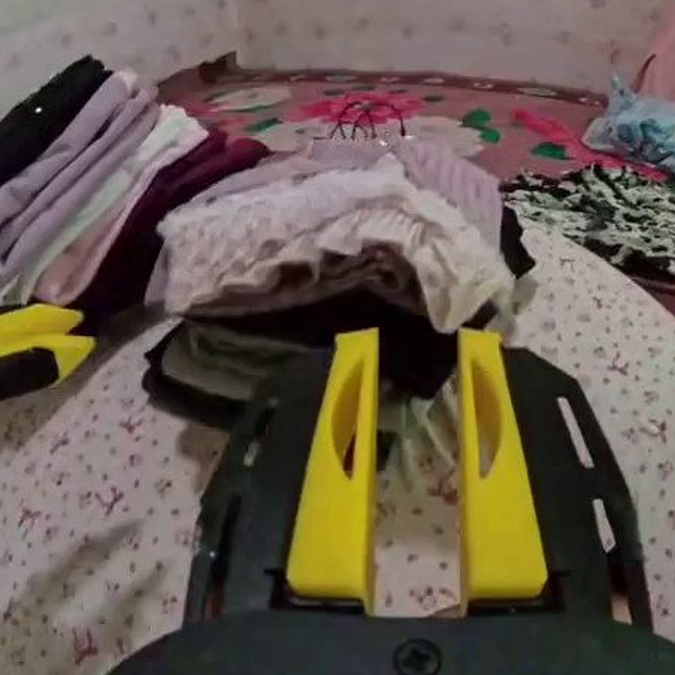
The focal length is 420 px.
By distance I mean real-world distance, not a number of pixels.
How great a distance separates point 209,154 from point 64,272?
0.756 ft

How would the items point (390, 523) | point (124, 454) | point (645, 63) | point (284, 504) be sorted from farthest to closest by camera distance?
point (645, 63)
point (124, 454)
point (390, 523)
point (284, 504)

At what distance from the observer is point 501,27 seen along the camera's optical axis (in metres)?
1.710

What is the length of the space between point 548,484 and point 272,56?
299.8 centimetres

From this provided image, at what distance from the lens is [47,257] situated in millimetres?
407

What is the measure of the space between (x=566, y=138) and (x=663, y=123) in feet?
1.103

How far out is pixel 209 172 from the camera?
50.4cm

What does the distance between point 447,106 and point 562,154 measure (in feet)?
1.979

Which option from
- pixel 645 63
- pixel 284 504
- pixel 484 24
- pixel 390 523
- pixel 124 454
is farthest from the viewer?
pixel 484 24

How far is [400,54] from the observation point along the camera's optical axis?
2.034 metres

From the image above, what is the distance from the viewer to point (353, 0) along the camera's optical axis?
197.0 cm

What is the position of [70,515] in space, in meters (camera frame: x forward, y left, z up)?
(0.346, 0.263, -0.166)

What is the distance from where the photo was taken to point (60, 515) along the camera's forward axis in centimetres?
34.7

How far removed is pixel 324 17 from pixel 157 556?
2.736m

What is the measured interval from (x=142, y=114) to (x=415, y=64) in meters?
2.108

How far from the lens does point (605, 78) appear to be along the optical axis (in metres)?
1.601

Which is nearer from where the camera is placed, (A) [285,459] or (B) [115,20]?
(A) [285,459]

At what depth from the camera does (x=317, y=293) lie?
0.911 ft

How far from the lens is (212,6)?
7.194 feet

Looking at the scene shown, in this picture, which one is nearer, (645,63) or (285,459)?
(285,459)

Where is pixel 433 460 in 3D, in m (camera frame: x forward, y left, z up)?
(0.344, -0.080, -0.106)

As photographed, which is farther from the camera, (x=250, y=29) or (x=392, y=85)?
(x=250, y=29)

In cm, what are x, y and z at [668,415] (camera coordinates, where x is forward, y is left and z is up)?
(32.8, -32.6, -8.0)
